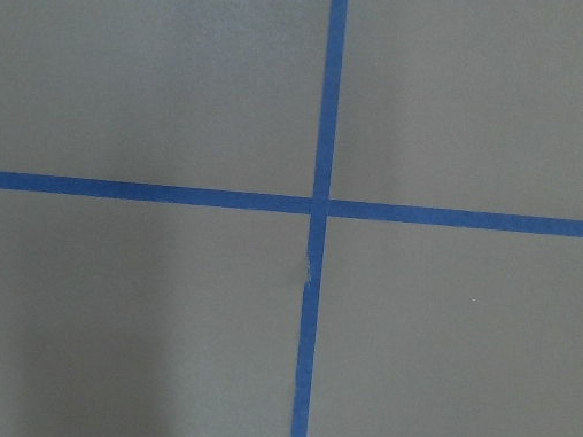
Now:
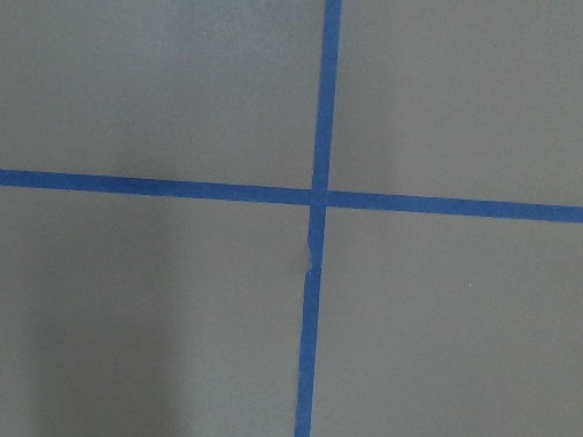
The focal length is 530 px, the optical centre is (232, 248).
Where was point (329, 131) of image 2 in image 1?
[332, 137]
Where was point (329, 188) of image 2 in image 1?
[330, 197]
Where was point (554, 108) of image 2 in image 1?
[564, 118]
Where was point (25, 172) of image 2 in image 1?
[14, 174]
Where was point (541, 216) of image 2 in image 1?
[546, 229]
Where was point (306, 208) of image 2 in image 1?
[306, 217]
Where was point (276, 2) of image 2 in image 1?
[279, 1]
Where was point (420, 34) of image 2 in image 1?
[428, 38]
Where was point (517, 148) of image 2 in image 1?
[524, 159]
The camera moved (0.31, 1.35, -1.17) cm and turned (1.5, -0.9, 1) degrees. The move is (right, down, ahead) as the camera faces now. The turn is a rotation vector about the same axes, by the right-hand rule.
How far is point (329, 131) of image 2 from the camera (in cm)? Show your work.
Match in image 1: (332, 137)
Lens distortion: small
Without the rotation = (332, 137) rotated by (-1.5, 0.9, -1) degrees = (338, 149)
Parallax in y = 149 - 131 = 18 px
Pixels from centre = 149 - 248 = -99 px
Depth = (focal length * move down - pixels from centre * move ahead) / parallax = (530 * 1.35 - (-99) * (-1.17)) / 18 = (715.5 - 115.83) / 18 = 599.67 / 18 = 33.3 cm
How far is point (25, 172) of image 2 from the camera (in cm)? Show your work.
Match in image 1: (14, 174)
Lens distortion: small
Without the rotation = (14, 174) rotated by (-1.5, 0.9, -1) degrees = (23, 192)
Parallax in y = 192 - 172 = 20 px
Pixels from centre = 192 - 248 = -56 px
Depth = (focal length * move down - pixels from centre * move ahead) / parallax = (530 * 1.35 - (-56) * (-1.17)) / 20 = (715.5 - 65.52) / 20 = 649.98 / 20 = 32.5 cm
